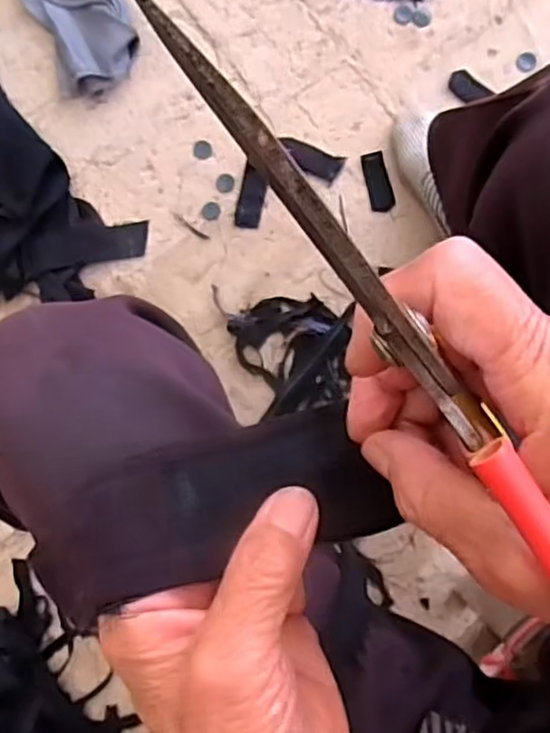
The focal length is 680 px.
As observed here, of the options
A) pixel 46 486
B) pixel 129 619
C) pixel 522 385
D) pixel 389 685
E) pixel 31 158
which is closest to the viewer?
pixel 522 385

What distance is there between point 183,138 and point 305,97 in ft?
0.486

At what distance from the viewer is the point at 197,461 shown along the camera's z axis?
22.2 cm

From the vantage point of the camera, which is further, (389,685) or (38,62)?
(38,62)

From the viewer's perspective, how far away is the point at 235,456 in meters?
0.221

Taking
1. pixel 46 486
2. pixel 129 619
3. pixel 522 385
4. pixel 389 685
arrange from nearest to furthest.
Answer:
pixel 522 385 < pixel 129 619 < pixel 46 486 < pixel 389 685

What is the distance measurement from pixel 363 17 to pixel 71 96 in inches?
13.97

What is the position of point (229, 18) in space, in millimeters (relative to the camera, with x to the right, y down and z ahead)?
(-53, -405, 797)

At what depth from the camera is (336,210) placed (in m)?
0.773

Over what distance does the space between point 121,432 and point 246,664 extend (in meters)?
0.128

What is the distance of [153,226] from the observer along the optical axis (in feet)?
2.571

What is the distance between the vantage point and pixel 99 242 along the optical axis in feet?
2.569

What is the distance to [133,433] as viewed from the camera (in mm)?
293

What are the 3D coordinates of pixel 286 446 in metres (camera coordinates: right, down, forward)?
(0.004, 0.026, 0.222)

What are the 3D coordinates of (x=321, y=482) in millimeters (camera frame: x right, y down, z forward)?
(15, 38, 220)

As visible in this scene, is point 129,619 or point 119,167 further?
point 119,167

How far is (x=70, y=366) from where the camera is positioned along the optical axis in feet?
0.964

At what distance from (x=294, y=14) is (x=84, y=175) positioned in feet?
1.004

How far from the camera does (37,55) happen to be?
2.711ft

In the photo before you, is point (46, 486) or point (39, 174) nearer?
point (46, 486)

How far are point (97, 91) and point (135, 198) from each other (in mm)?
137

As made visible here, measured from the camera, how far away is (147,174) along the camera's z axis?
2.598 feet

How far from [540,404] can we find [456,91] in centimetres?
70.4
